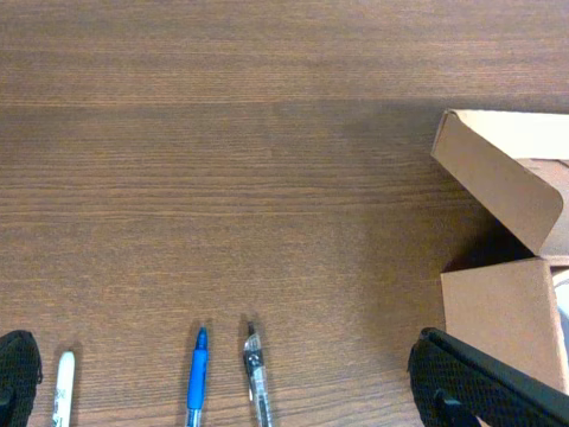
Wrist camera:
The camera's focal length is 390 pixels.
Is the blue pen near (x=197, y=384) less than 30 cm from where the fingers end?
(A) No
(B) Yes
B
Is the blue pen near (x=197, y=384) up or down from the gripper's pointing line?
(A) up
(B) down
B
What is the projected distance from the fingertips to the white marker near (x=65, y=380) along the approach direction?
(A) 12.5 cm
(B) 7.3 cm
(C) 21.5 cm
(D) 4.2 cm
A
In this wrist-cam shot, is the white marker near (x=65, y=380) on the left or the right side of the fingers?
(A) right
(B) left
B
